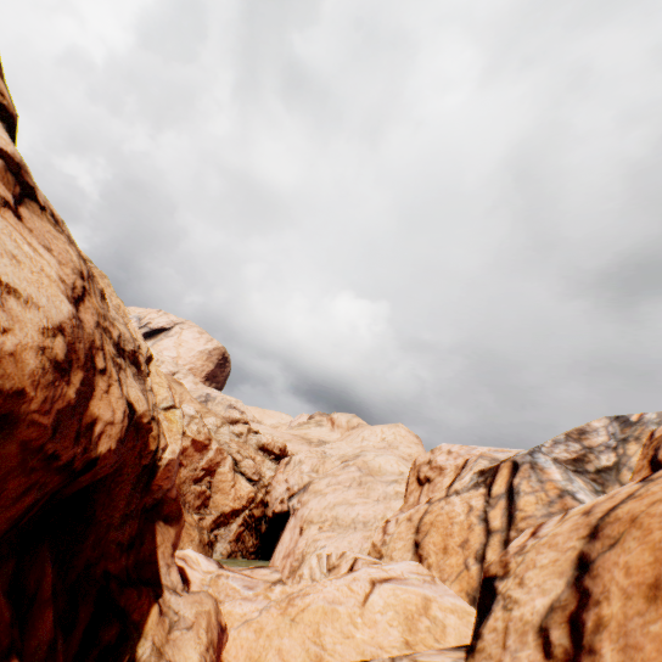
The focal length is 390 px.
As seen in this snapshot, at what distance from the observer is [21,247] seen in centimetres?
618

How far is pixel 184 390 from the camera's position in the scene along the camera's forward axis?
4210 cm

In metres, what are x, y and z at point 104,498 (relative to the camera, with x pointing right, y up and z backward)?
(-5.93, -4.40, -10.01)

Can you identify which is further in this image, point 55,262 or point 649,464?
point 649,464

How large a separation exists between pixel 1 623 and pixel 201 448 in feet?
84.6

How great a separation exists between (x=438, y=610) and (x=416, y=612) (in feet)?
2.53

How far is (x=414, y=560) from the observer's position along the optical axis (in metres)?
17.5

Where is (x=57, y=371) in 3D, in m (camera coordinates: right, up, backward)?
(-4.00, -0.61, -5.66)

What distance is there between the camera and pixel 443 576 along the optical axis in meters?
15.6

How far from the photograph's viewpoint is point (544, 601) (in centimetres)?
700

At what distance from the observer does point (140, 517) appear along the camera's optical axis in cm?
1227

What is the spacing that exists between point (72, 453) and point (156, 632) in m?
7.01

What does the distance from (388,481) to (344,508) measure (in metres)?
4.32

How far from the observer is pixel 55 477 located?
5912 mm

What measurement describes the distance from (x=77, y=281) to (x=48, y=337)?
10.1 ft

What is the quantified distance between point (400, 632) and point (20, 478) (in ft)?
42.7

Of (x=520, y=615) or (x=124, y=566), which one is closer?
(x=520, y=615)

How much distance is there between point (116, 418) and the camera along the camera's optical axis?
765 centimetres

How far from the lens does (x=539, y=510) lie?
1387cm

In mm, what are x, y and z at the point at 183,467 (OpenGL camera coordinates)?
(-10818, -10077, -28096)

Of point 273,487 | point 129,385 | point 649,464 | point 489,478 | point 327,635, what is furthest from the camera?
point 273,487

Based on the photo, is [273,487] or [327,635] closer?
[327,635]

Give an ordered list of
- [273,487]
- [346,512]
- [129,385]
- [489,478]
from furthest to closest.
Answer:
1. [273,487]
2. [346,512]
3. [489,478]
4. [129,385]
